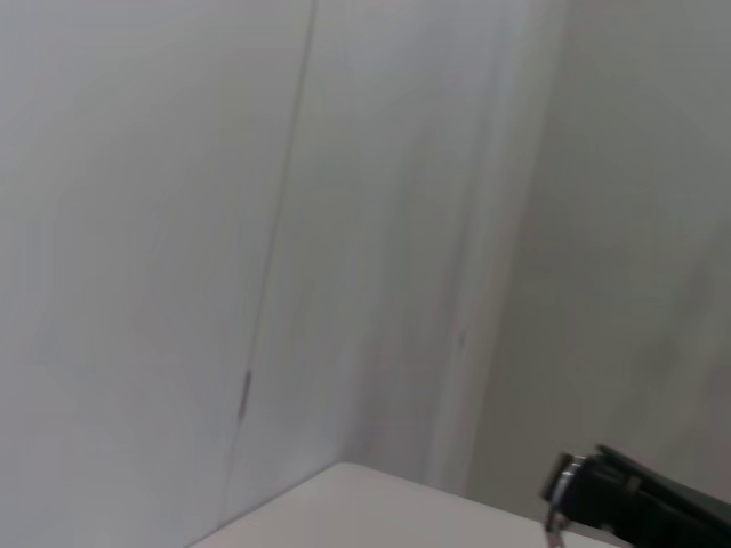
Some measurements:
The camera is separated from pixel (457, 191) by 40.9 in.
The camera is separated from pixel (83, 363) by 16.6 in.
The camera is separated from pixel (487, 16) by 39.0 in.
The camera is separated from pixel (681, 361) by 56.5 in.
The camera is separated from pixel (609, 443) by 58.6 in.
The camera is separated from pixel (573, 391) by 59.7 in.
